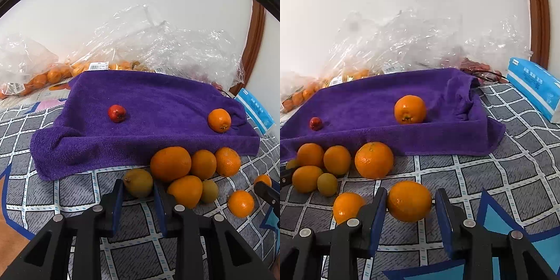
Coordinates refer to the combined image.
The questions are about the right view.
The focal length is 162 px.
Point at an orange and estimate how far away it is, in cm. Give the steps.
Pixel: (409, 201)
Edge pixels: (409, 180), (409, 222)
Apparent span = 222 - 180 = 42 px
Physical span: about 3.0 cm
Depth = focal length * physical span / apparent span = 162 * 3.0 / 42 = 11.6 cm
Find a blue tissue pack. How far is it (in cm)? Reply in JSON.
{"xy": [542, 89], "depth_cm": 18.6}
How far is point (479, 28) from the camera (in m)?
0.350
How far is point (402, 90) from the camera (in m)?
0.315
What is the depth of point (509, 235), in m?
0.063
